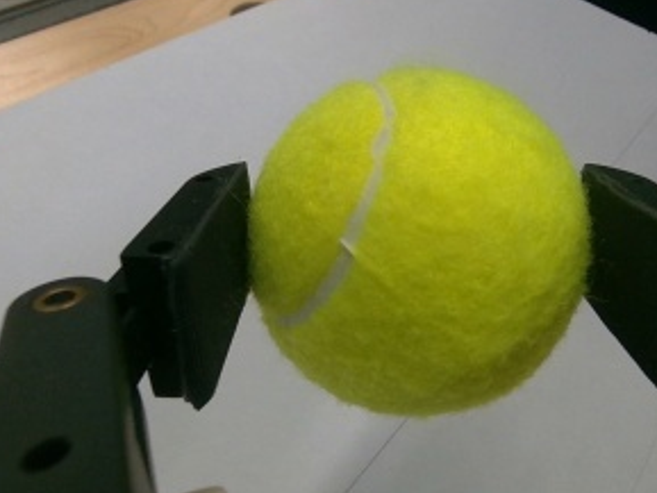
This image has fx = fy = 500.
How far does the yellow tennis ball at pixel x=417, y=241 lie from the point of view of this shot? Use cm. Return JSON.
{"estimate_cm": 7.9}
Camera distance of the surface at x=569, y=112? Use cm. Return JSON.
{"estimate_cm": 35.8}
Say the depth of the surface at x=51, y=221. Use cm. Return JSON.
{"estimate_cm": 27.4}
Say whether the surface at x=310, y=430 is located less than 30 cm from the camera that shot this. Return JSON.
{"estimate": true}
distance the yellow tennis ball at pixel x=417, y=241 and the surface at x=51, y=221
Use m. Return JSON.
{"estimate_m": 0.252}
